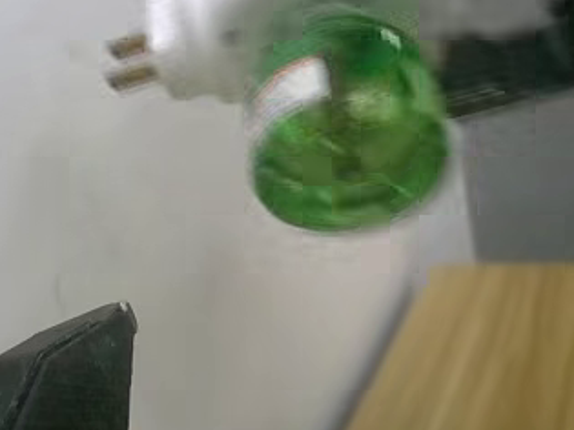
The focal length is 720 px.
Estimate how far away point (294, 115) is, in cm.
14.7
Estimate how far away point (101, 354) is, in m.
0.09
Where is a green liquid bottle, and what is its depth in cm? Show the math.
Position in the image: (348, 139)
Endpoints: (339, 17), (355, 228)
Span in the image = sqrt((355 - 339)**2 + (228 - 17)**2) = 212 px
Real span ~ 4.7 cm
Depth = focal length * real span / span in the image = 720 * 4.7 / 212 = 16.0 cm
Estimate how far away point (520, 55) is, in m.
0.19
